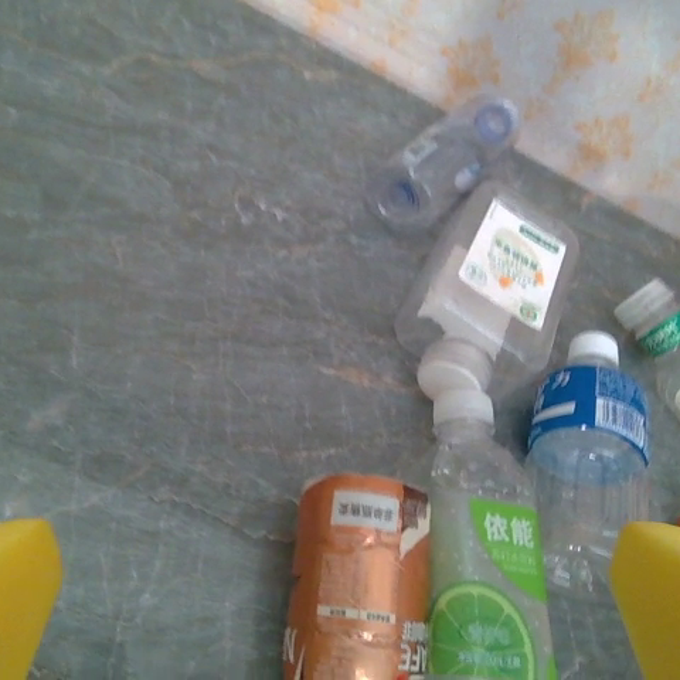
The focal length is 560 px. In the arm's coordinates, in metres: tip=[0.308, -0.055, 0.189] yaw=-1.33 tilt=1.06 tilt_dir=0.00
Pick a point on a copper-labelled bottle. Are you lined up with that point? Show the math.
Copper-labelled bottle: pixel (360, 581)
Spot straight below the gripper: (174, 633)
Error right in the picture ≈ 0.059 m
Error up in the picture ≈ 0.015 m
Picture right, in the arm's axes = (cos(yaw), sin(yaw)) = (cos(-1.33), sin(-1.33)) = (0.238, -0.971)
Picture up, in the arm's axes = (-sin(yaw), cos(yaw)) = (0.971, 0.238)
Move = error right · picture right + error up · picture up = 0.059 · (0.238, -0.971) + 0.015 · (0.971, 0.238) = (0.029, -0.054) m
Target = tip + move = (0.308, -0.055) + (0.029, -0.054) = (0.337, -0.109) m
Length of the move = √(0.029² + (-0.054)²) = 0.061 m
Lined up (within 0.02 m)? 0.061 ≥ 0.02, so no
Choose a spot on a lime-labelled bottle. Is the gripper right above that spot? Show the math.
Lime-labelled bottle: pixel (490, 567)
Spot straight below the gripper: (174, 633)
Error right in the picture ≈ 0.121 m
Error up in the picture ≈ 0.025 m
Picture right, in the arm's axes = (cos(yaw), sin(yaw)) = (cos(-1.33), sin(-1.33)) = (0.238, -0.971)
Picture up, in the arm's axes = (-sin(yaw), cos(yaw)) = (0.971, 0.238)
Move = error right · picture right + error up · picture up = 0.121 · (0.238, -0.971) + 0.025 · (0.971, 0.238) = (0.053, -0.112) m
Target = tip + move = (0.308, -0.055) + (0.053, -0.112) = (0.361, -0.167) m
Length of the move = √(0.053² + (-0.112)²) = 0.124 m
Lined up (within 0.02 m)? 0.124 ≥ 0.02, so no
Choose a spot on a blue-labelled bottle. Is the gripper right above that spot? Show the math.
Blue-labelled bottle: pixel (590, 439)
Spot straight below the gripper: (174, 633)
Error right in the picture ≈ 0.196 m
Error up in the picture ≈ 0.093 m
Picture right, in the arm's axes = (cos(yaw), sin(yaw)) = (cos(-1.33), sin(-1.33)) = (0.238, -0.971)
Picture up, in the arm's axes = (-sin(yaw), cos(yaw)) = (0.971, 0.238)
Move = error right · picture right + error up · picture up = 0.196 · (0.238, -0.971) + 0.093 · (0.971, 0.238) = (0.137, -0.168) m
Target = tip + move = (0.308, -0.055) + (0.137, -0.168) = (0.445, -0.223) m
Length of the move = √(0.137² + (-0.168)²) = 0.217 m
Lined up (within 0.02 m)? 0.217 ≥ 0.02, so no
